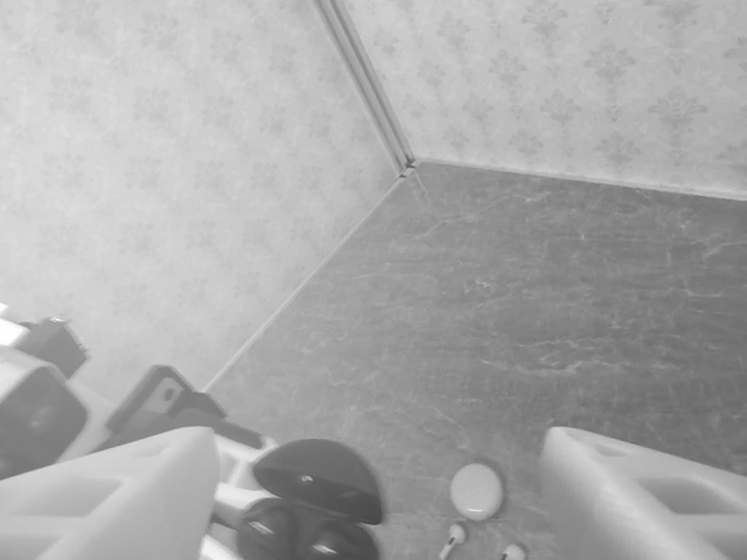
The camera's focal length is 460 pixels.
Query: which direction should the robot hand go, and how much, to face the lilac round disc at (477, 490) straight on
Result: right 0.091 m, then down 0.287 m
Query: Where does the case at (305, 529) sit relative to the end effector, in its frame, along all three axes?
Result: left 0.023 m, then down 0.059 m, then forward 0.023 m
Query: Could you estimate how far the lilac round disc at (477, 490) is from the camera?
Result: 0.417 m
